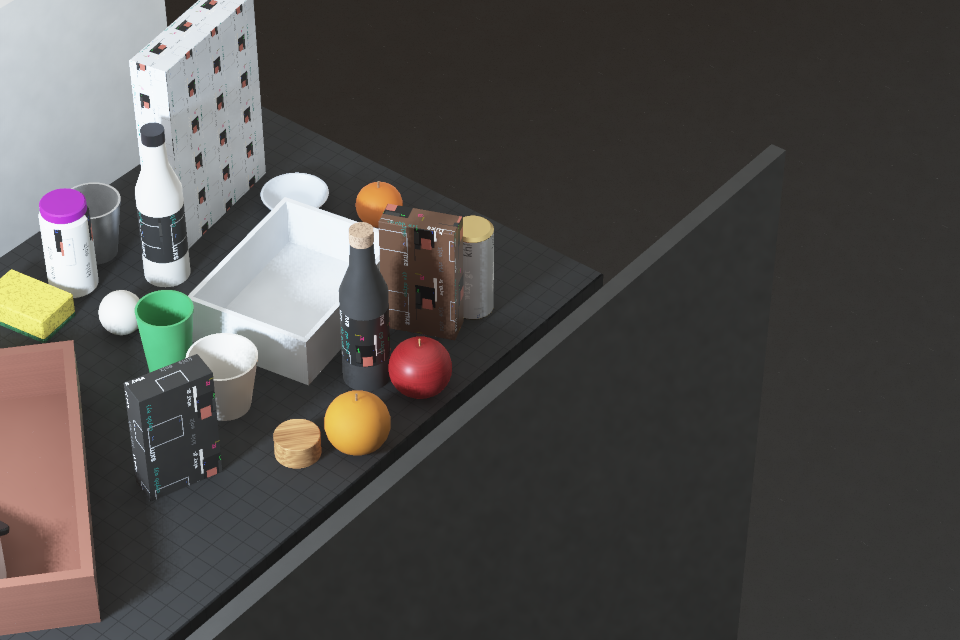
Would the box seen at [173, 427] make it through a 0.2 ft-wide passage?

No

